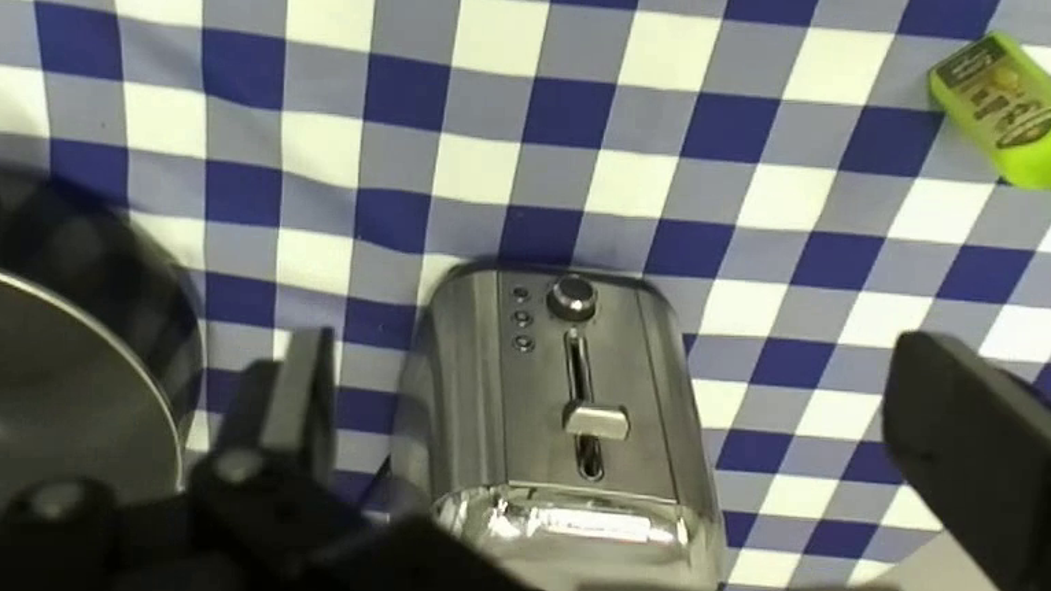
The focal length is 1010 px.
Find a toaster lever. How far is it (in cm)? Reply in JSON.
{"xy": [598, 421], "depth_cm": 46.8}
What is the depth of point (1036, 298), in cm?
59.0
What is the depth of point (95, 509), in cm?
10.3
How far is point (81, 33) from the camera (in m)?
0.53
